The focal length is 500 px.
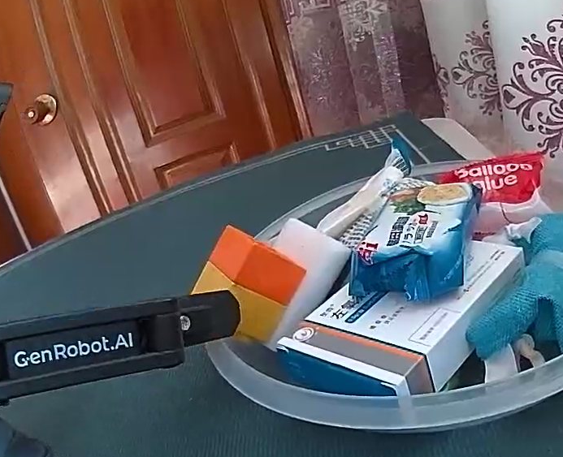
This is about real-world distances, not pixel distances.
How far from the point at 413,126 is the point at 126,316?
19.04 inches

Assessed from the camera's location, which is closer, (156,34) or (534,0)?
(534,0)

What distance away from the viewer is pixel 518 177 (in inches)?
10.31

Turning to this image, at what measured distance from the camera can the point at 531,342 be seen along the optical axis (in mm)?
162

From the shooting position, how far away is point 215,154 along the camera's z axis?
1.140 metres

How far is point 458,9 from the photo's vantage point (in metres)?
0.477

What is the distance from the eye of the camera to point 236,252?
0.222 metres

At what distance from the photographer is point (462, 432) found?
17.1 cm

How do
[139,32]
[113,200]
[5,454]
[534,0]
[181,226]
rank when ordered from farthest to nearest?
[113,200]
[139,32]
[181,226]
[534,0]
[5,454]

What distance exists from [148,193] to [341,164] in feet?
2.486

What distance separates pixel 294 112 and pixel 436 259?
3.152 feet

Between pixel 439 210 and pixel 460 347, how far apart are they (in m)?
0.067

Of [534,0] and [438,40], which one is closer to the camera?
[534,0]

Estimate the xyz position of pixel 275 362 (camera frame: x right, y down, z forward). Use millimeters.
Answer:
(-3, 57, 209)

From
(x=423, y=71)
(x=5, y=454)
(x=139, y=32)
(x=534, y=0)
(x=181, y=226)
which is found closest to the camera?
(x=5, y=454)

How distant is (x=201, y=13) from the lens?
3.378 ft

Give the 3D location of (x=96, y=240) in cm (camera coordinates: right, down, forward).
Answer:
(-22.1, 0.3, 57.1)

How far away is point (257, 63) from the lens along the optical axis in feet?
3.517

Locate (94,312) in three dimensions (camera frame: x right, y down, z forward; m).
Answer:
(-0.055, 0.021, 0.139)

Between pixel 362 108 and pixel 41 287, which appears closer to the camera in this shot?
pixel 41 287

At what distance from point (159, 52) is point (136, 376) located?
0.931 m

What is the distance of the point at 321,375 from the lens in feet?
0.596

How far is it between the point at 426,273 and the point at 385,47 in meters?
0.482
